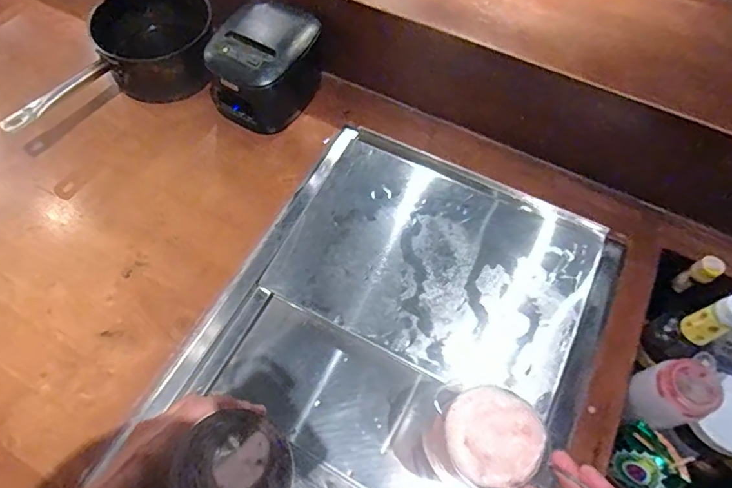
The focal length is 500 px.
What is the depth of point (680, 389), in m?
0.527
